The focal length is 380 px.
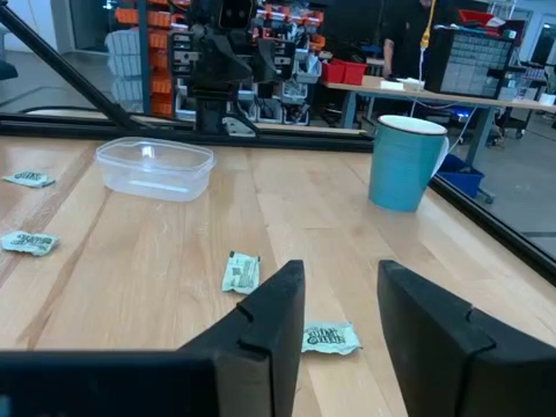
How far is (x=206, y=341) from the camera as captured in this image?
0.203ft

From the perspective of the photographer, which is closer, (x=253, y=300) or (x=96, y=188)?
(x=253, y=300)

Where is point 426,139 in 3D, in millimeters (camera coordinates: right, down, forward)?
(191, -88, 469)

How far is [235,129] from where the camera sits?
0.717m

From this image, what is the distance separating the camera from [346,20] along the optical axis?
363.6 centimetres

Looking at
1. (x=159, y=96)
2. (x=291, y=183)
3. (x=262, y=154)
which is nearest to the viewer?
(x=291, y=183)

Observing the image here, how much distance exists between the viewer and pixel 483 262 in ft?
1.424

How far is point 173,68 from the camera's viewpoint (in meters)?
0.504

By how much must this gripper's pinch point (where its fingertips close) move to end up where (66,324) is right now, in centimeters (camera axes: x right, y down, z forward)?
(-17.6, 6.8, 18.1)

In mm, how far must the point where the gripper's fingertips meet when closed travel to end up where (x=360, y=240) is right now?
355

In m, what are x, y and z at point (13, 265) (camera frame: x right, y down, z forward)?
(-0.234, 0.051, 0.346)

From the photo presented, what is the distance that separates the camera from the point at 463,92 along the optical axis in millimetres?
2362

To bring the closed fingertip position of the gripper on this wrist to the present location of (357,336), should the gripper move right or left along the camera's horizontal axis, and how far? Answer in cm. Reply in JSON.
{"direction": "right", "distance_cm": 4.8}

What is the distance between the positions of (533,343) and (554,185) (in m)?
4.004

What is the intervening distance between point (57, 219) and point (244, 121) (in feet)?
1.252

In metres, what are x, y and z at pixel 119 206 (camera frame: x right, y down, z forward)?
(-0.189, -0.002, 0.462)

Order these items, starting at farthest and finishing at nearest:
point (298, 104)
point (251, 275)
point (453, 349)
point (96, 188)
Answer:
point (298, 104) → point (96, 188) → point (251, 275) → point (453, 349)

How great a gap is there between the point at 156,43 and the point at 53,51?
2.074 m

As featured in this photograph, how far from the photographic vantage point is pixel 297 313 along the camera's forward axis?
8.2 cm

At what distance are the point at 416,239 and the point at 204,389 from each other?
473 millimetres

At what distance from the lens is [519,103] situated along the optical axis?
2448 millimetres

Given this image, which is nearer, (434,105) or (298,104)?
(298,104)

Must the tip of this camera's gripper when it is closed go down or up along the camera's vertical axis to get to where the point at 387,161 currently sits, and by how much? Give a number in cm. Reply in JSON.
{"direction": "up", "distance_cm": 8.3}

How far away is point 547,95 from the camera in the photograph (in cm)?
252.2

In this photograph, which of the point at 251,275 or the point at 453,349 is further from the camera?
the point at 251,275

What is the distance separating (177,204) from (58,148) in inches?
10.87

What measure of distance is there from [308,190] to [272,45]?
21.3 centimetres
